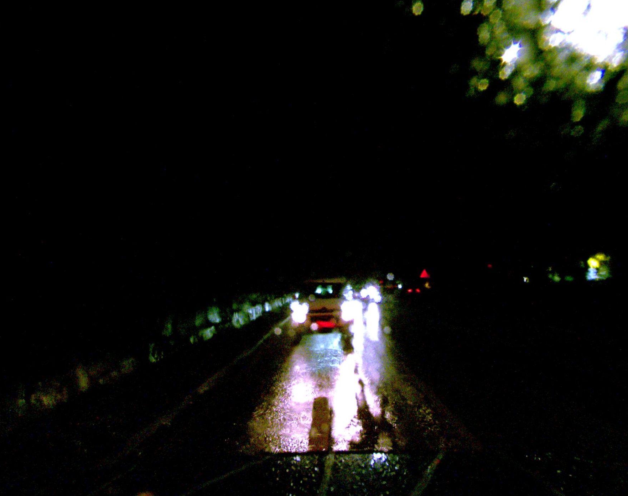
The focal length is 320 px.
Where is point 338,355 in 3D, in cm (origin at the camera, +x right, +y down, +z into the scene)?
(57, 252, 742)

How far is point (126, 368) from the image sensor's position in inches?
188

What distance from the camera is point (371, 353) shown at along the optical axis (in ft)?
24.5

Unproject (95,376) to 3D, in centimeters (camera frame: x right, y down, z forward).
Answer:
(-277, 163, 411)

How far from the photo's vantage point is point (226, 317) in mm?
9304

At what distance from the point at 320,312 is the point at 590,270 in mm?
81125

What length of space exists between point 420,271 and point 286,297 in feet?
42.1

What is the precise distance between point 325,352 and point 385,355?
162 centimetres

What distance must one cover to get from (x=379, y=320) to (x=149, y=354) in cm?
1012

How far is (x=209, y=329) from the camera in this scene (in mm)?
8034

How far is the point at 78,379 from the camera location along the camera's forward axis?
12.7ft

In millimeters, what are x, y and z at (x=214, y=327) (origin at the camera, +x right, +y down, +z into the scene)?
(-2619, 2103, 8563)

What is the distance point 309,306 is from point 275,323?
3.93 metres

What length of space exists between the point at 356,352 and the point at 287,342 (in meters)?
2.41

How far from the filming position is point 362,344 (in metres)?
8.82

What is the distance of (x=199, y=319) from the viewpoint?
7587mm

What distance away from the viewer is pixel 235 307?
10508 millimetres

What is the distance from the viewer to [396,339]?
9.14 meters
